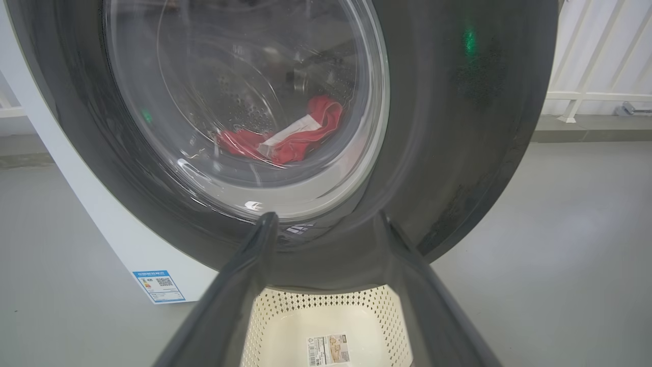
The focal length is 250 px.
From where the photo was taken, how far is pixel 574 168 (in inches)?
38.63

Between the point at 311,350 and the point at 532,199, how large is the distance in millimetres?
864

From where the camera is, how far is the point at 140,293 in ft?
1.94

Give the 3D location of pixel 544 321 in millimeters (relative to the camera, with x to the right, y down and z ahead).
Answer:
(469, 308, 505)

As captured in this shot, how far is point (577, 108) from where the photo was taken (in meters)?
1.17

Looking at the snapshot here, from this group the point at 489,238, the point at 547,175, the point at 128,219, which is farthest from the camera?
the point at 547,175

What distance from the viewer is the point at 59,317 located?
54.0 cm

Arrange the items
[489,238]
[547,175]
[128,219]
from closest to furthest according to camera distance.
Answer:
1. [128,219]
2. [489,238]
3. [547,175]

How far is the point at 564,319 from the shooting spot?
0.51 meters

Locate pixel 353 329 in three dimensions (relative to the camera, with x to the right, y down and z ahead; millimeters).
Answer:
(58, 311, 505)

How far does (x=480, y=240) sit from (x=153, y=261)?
31.57 inches

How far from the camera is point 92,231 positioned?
0.76 meters

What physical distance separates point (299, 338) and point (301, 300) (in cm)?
7.0

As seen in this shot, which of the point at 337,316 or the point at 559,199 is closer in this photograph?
the point at 337,316

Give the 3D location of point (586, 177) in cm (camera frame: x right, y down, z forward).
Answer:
(103.1, -0.1, 93.4)

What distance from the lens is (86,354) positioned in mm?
478

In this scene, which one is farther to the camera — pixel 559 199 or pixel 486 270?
pixel 559 199

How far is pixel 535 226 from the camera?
0.74 metres

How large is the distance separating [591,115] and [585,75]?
0.852 feet

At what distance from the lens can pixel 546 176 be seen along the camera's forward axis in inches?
37.35

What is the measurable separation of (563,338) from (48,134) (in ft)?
3.10

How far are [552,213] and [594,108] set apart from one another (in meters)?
0.94

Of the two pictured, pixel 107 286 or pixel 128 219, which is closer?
pixel 128 219
